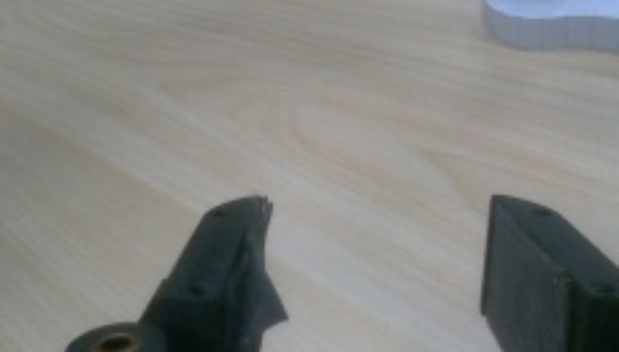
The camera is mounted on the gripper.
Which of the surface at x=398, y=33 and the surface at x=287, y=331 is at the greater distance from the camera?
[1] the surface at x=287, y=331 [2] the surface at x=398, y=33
2
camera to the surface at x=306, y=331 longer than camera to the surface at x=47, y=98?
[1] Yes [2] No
2
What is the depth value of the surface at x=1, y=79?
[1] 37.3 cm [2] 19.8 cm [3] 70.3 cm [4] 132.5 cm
1
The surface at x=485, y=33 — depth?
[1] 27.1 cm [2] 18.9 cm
1
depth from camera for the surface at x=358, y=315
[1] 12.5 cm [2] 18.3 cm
2
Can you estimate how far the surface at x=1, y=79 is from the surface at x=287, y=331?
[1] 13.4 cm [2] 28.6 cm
2
